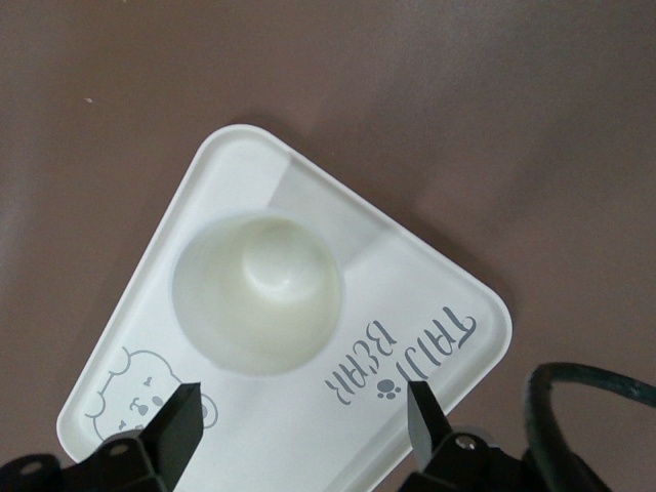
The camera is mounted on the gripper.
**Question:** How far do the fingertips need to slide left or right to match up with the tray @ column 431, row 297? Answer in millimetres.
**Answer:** From here, 73 millimetres to the right.

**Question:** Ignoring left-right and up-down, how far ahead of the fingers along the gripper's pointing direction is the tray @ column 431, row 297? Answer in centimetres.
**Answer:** 8 centimetres in the pointing direction.

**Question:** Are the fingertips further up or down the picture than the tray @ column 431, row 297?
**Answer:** The fingertips are further down in the picture.

